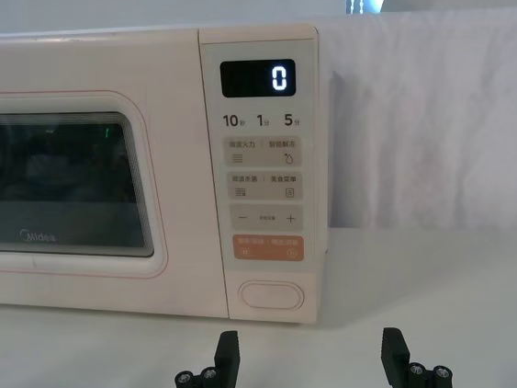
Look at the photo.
How much is the width of the control panel at (264, 181)? Report lengths in cm. Answer in a sentence.
Edge to edge, the control panel at (264, 181) spans 8.1 cm.
Any idea how wide the orange key at (267, 248) is? Report lengths in cm. Answer in a sentence.
Width-wise, the orange key at (267, 248) comes in at 2.1 cm.
Check the length of the orange key at (267, 248). Report lengths in cm. Answer in a sentence.
Measured along its longest side, the orange key at (267, 248) is about 5.8 cm.
Measure longest side of the control panel at (264, 181). Report lengths in cm. Answer in a sentence.
In real life, the control panel at (264, 181) is about 21.8 cm long.
Could you estimate how far the orange key at (267, 248) is from the camera? Report lengths in cm. Answer in a sentence.
The camera is separated from the orange key at (267, 248) by 29.7 cm.
How much is the distance from the orange key at (267, 248) to the control panel at (264, 181)? Report lengths in cm. Answer in a sentence.
Measured in 3D, the distance from the orange key at (267, 248) to the control panel at (264, 181) is 5.7 cm.
